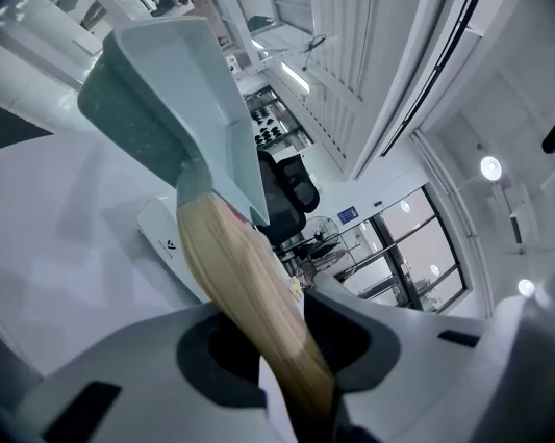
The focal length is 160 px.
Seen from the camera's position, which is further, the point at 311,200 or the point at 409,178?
the point at 409,178

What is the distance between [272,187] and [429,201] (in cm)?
493.4

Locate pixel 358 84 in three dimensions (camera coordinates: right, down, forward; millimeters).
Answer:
(1153, -1972, 1651)

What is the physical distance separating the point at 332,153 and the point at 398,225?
2.531 meters

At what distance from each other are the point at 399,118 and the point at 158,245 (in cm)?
249.4

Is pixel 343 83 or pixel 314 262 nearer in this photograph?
pixel 343 83

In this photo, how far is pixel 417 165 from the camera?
127.03 inches

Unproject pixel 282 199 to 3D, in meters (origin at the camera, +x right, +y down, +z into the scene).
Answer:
(0.027, -0.117, 0.814)

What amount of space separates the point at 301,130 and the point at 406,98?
133.31 inches

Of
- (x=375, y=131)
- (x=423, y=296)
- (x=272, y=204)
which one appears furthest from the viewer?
(x=423, y=296)

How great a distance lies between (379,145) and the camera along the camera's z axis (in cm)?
211.4

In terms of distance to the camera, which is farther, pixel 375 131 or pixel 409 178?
pixel 409 178

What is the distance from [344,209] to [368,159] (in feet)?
4.267

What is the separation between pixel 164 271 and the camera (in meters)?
0.204

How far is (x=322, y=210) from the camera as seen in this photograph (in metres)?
3.682

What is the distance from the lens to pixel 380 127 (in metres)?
1.715

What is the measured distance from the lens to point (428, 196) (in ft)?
10.825

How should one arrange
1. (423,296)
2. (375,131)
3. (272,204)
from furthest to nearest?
(423,296) > (375,131) > (272,204)

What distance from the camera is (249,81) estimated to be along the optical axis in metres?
4.142

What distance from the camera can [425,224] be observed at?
128.21 inches

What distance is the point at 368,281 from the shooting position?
3.515 meters

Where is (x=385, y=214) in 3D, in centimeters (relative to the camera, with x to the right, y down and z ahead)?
(275.6, -15.8, 352.1)

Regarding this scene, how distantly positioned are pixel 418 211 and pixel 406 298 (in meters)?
2.361
